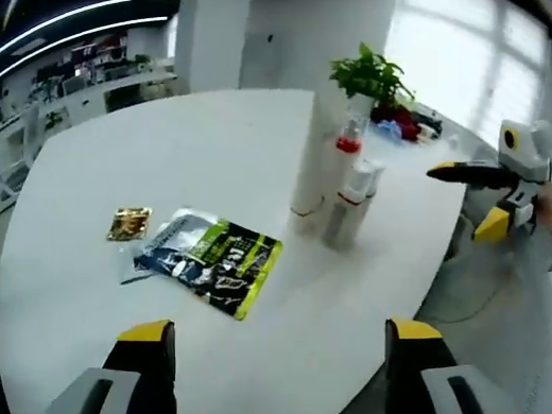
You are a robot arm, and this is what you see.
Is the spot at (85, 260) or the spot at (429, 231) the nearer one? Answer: The spot at (85, 260)
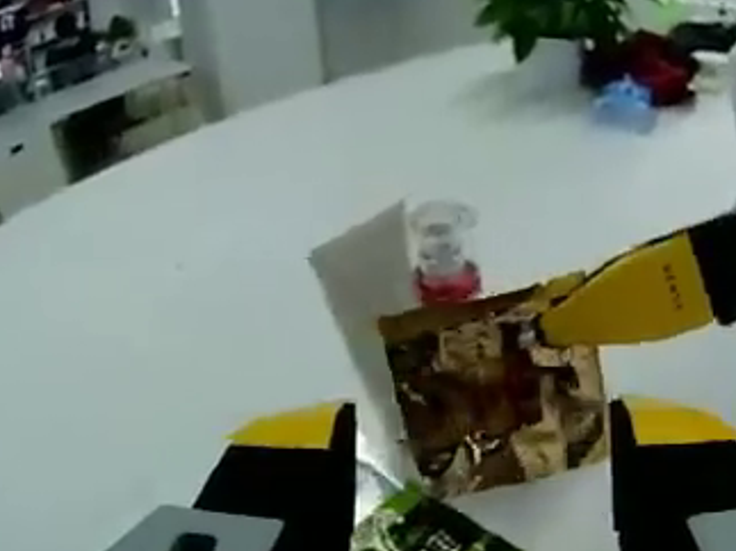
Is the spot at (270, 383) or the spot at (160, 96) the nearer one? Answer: The spot at (270, 383)
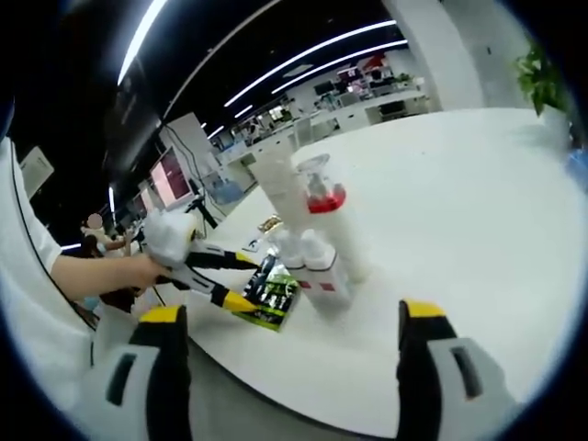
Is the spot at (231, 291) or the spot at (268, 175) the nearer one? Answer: The spot at (268, 175)
